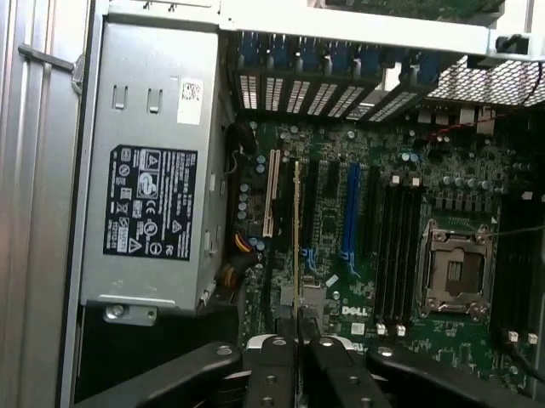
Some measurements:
[request] the depth at the grey power supply near <149, 195>? Answer in a sentence.
[reply] In camera coordinates, the grey power supply near <149, 195> has a depth of 19.4 cm.
[request] Are the camera and the point at <261, 100> separated by more than 40 cm?
[reply] no
[request] What's the distance from my viewpoint to the processor socket near <456, 272>? Answer in a sentence.
[reply] In this image, the depth of the processor socket near <456, 272> is roughly 34.6 cm.
